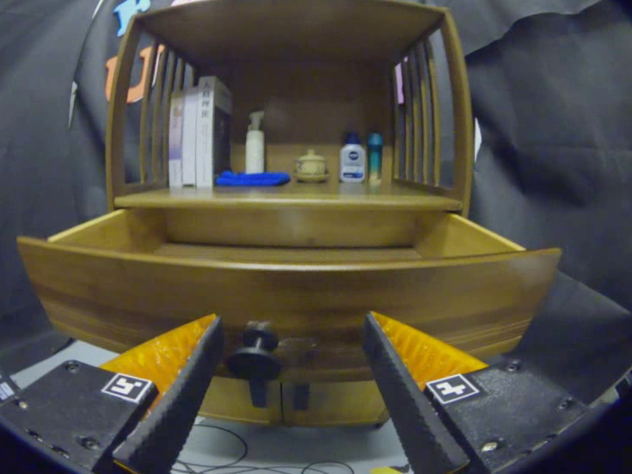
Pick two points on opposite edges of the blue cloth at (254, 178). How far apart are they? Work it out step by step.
True span ≈ 15.1 cm
Opposite edges: (217, 178), (289, 178)
Span in the image = 289 − 217 = 72 px
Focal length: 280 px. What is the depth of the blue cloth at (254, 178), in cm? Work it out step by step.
Distance from the camera = focal length × true span ÷ span in the image = 280 × 15.1 ÷ 72 = 58.7 cm
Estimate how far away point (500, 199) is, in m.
0.76
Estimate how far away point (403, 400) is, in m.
0.07
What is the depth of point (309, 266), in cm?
16.3
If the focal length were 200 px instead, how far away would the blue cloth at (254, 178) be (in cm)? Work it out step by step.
Distance from the camera = focal length × true span ÷ span in the image = 200 × 15.1 ÷ 72 = 41.9 cm
